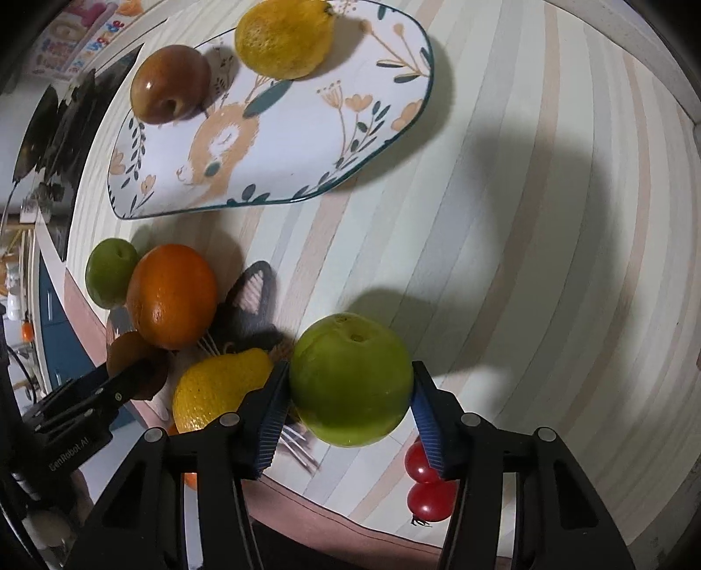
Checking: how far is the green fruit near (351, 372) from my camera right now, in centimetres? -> 8.6
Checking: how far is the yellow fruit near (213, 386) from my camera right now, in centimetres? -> 11.0
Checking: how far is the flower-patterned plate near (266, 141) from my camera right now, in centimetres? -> 13.3
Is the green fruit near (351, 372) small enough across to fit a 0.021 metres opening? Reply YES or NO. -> NO
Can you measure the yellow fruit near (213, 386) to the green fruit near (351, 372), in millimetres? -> 70
